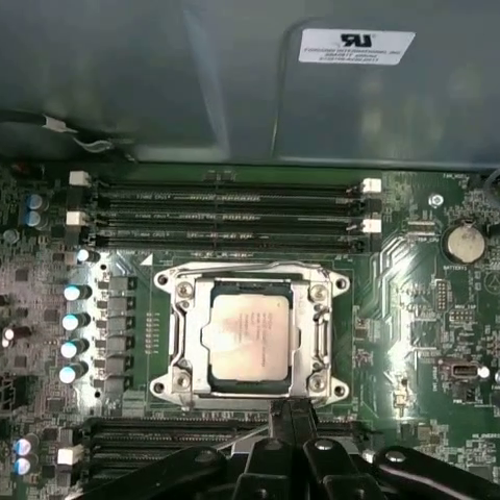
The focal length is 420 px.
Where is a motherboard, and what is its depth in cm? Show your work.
Location: (143, 302)
Edges: (226, 166), (226, 441)
Size in the image = 441 - 166 = 275 px
Real size ≈ 14.3 cm
Depth = focal length × real size / size in the image = 420 × 14.3 / 275 = 21.8 cm
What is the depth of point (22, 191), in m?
0.22
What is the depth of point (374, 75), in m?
0.13
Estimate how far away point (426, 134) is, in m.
0.18
